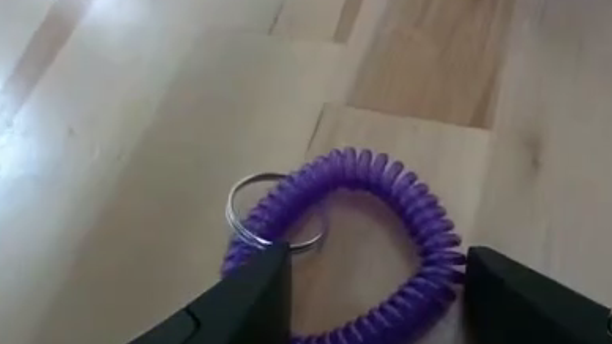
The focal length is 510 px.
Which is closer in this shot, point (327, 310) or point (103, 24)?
point (327, 310)

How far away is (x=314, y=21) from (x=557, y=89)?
0.07 meters

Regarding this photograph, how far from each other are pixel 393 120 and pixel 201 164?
2.02 inches

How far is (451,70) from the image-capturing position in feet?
0.45

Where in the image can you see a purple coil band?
[354, 256]

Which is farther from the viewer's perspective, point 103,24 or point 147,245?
point 103,24

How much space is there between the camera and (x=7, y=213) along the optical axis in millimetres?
139

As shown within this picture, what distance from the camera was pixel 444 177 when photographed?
121mm

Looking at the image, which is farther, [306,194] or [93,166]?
[93,166]

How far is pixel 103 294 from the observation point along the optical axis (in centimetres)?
12.2

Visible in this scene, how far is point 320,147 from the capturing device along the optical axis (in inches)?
5.18

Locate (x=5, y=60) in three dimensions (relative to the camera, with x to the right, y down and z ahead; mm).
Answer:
(-97, -36, 171)

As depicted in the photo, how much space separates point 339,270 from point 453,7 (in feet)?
0.28

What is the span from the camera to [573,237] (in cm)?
10.8

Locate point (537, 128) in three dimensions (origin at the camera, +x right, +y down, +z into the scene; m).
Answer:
(0.057, -0.011, 0.123)

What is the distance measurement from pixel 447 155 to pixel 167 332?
0.263 ft

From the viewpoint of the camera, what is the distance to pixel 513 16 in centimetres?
14.3

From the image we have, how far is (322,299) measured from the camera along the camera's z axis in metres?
0.11
